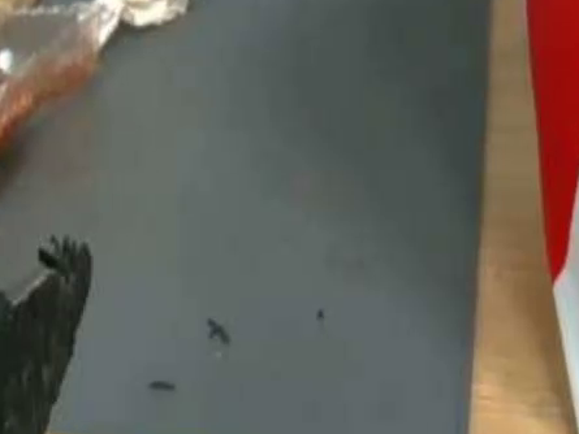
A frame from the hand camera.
Query: Is the camera closer to the point at (292, 173) than to the point at (406, 341)? Return a boolean.
Result: false
Query: If I drew a straight line from the point at (165, 9) to the point at (547, 381), how long would it be in cm?
Result: 33.1 centimetres
Query: Please report the distance between the lens and the point at (55, 96). Report lengths in cm.
Result: 38.2 centimetres
Query: Using depth, how far is the point at (243, 211) from the point at (406, 341) in cm?
Result: 10.2 centimetres
Query: Could you estimate how far the point at (571, 130) is from the camera in cm?
Result: 18.4 centimetres
Query: What's the range from the camera to the point at (243, 211) in cm?
Result: 31.1 centimetres
Query: what is distance of the point at (165, 9) to the camera
Report lengths in cm.
Result: 45.3 centimetres
